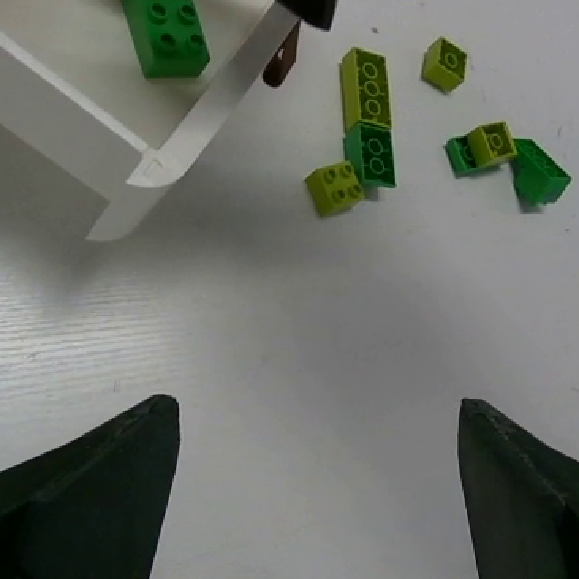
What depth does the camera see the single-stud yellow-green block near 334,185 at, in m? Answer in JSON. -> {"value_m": 0.46}
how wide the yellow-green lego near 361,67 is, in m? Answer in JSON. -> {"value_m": 0.04}
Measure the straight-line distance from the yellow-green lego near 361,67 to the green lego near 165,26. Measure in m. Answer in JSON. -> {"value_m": 0.21}
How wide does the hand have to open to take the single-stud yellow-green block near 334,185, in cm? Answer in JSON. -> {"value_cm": 4}
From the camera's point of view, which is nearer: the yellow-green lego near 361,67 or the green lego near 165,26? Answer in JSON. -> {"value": "green lego"}
